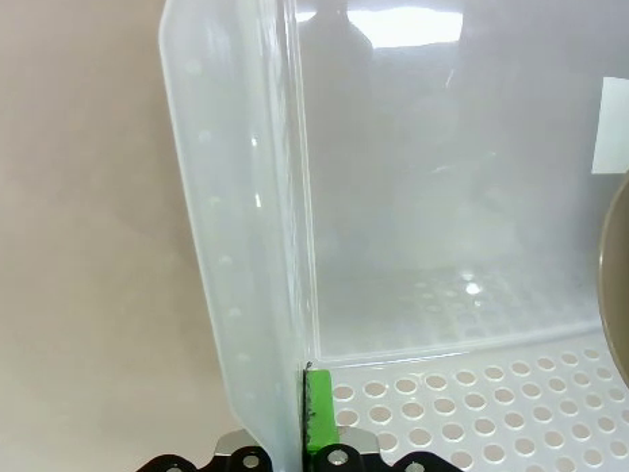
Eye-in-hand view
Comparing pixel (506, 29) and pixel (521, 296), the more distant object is pixel (521, 296).
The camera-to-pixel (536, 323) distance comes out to 194 millimeters.
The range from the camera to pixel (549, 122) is 155 millimeters.
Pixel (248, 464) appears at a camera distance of 97 millimeters.
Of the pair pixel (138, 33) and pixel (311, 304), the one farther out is pixel (311, 304).
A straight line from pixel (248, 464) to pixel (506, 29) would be 145 millimeters long.
